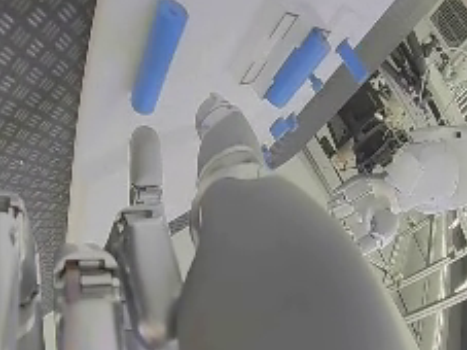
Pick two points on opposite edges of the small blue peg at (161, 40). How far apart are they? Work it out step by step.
True size ~ 5.0 cm
Opposite edges: (137, 113), (174, 1)
Size in pixels = sqrt((174 - 137)**2 + (113 - 1)**2) = 118 px
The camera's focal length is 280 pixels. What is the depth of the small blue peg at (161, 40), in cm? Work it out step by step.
Depth = focal length * true size / size in pixels = 280 * 5.0 / 118 = 11.9 cm
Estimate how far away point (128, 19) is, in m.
0.11
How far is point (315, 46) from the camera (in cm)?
18.0
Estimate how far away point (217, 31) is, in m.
0.15
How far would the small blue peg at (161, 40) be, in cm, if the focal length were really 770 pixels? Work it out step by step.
Depth = focal length * true size / size in pixels = 770 * 5.0 / 118 = 32.6 cm
